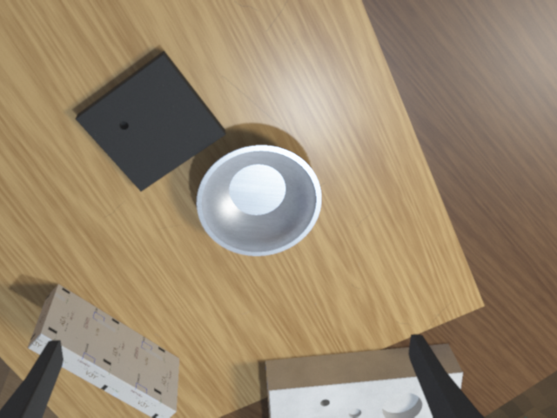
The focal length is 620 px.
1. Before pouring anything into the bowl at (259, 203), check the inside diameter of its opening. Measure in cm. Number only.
9.0
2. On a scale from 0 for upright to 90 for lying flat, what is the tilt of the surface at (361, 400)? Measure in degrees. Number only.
90
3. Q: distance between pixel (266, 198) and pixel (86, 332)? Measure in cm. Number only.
18.8
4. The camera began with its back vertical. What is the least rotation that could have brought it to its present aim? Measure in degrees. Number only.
61
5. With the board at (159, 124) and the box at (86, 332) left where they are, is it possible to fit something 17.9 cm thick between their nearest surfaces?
No.
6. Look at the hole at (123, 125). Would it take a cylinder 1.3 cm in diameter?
No.
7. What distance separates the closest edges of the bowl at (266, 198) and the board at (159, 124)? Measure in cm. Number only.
1.3
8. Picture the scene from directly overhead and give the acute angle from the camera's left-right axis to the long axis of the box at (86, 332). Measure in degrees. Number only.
44
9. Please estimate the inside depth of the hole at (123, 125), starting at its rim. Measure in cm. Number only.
0.6
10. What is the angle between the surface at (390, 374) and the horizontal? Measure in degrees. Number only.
89
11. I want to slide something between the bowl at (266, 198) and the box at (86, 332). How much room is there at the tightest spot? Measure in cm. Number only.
13.1
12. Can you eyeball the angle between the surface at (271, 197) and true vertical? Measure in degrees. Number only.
90
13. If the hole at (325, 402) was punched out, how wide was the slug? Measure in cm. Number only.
0.9
